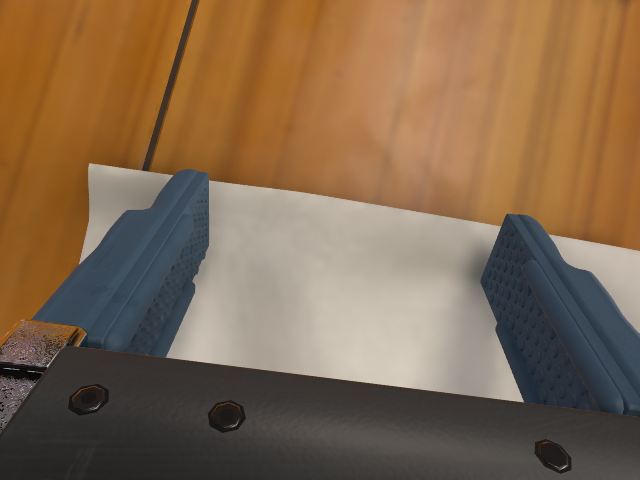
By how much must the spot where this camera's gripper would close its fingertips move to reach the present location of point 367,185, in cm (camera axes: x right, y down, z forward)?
(0.6, -1.6, 1.2)

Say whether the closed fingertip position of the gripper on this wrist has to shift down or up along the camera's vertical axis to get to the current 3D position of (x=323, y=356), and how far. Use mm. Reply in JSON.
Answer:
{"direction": "down", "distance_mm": 42}

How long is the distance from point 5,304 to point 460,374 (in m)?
0.15

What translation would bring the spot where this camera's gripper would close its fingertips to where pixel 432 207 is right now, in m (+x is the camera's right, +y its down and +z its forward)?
(0.030, -0.008, 0.012)

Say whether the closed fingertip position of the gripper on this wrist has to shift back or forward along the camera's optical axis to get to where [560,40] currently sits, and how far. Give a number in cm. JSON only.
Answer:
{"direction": "forward", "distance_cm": 2.1}

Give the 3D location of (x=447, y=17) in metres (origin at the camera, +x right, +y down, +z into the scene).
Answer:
(0.048, -0.084, 0.173)

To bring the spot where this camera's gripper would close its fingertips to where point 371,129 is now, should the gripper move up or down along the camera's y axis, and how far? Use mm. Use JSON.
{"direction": "up", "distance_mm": 37}

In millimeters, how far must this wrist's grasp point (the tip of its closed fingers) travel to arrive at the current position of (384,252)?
15

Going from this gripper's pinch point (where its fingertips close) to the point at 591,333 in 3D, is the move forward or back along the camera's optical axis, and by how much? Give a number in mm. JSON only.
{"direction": "back", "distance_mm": 53}

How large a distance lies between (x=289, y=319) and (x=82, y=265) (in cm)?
7.2

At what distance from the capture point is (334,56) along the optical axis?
170 millimetres

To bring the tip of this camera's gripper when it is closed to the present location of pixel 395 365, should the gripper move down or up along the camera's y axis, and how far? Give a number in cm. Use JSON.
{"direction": "down", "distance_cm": 4.5}

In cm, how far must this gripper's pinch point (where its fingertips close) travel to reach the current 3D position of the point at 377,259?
1.4

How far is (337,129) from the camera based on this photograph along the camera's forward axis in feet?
0.55

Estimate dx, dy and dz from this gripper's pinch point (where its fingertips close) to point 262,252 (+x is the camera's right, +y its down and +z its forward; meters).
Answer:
(-0.031, 0.008, 0.005)

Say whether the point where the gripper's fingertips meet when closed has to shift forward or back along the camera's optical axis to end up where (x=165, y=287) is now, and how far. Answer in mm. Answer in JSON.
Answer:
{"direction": "back", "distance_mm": 39}

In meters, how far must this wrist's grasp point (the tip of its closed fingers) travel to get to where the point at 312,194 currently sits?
0.02

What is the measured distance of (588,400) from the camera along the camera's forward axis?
0.10 meters

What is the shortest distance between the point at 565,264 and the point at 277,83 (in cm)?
11.2

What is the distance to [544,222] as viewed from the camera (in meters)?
0.17
